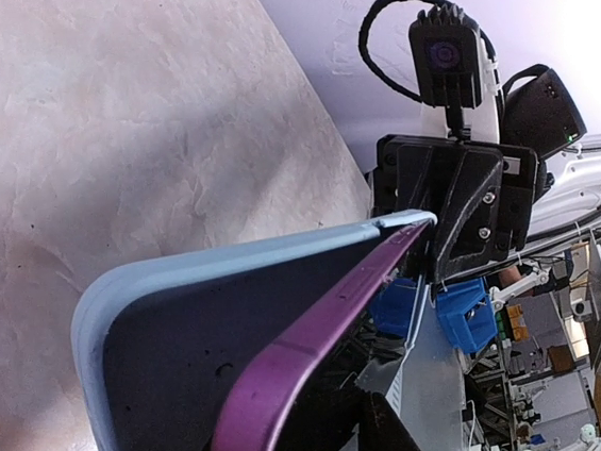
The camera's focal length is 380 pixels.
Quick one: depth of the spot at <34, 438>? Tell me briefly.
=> It's roughly 99 millimeters from the lens.
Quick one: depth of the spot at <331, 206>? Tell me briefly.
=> It's roughly 440 millimeters from the lens.
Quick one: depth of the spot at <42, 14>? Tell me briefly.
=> It's roughly 157 millimeters from the lens.
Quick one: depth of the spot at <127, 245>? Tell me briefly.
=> It's roughly 175 millimeters from the lens.
